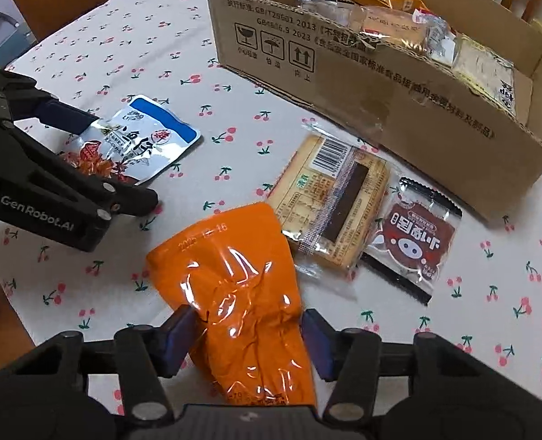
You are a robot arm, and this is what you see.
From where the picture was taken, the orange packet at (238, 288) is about 14.0 centimeters away.
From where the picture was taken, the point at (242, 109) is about 23.7 centimeters away.
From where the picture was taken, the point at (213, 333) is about 13.2 centimeters away.
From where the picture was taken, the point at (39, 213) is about 10.4 centimeters away.
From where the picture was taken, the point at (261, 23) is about 19.6 centimeters away.
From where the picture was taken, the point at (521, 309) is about 16.4 centimeters away.
